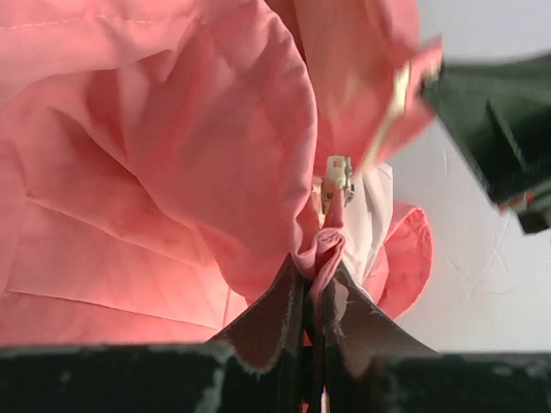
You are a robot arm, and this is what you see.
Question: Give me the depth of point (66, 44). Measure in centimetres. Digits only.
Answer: 11.2

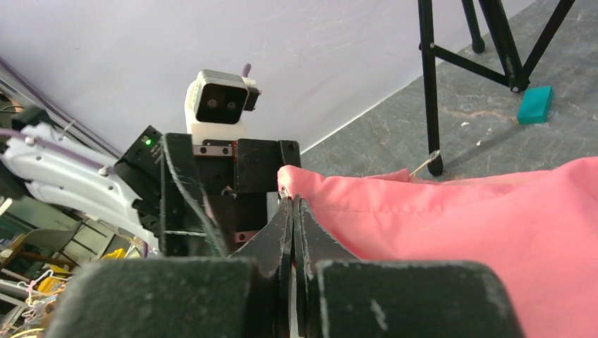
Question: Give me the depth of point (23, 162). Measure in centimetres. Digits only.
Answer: 36.2

